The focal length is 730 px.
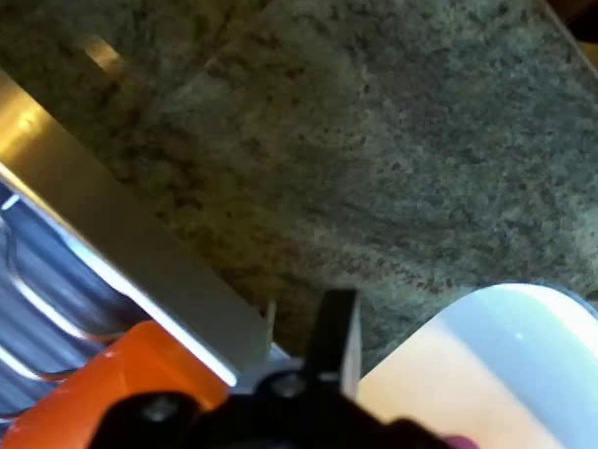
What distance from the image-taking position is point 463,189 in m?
0.410

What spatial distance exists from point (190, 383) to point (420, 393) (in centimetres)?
39.2

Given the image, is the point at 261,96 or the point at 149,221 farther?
the point at 261,96

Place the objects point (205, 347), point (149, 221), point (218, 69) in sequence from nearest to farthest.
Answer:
point (205, 347) < point (149, 221) < point (218, 69)

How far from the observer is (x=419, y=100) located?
398 millimetres

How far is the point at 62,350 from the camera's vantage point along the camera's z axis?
0.372m

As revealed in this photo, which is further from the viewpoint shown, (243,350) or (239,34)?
(239,34)

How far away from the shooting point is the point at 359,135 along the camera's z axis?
404 millimetres

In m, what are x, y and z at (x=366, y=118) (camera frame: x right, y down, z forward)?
(0.038, -0.059, 0.401)

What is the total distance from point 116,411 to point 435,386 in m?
0.615

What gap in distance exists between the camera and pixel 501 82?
0.393 meters

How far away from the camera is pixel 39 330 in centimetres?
37.2

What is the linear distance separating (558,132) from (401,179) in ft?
0.309

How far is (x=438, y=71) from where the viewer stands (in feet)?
1.290

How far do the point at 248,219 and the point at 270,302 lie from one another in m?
0.050

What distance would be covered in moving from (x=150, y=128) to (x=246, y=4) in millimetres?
83

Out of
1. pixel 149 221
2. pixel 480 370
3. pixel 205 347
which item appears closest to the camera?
pixel 205 347

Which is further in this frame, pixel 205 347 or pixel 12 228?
pixel 12 228

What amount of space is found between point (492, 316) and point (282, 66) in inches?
14.54

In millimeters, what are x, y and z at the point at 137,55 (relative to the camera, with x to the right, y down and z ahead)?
(-81, -87, 395)

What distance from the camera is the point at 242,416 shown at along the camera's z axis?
11.6 cm

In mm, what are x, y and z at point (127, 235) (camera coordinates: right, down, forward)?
(-72, 5, 325)

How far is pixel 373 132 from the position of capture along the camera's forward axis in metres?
0.403
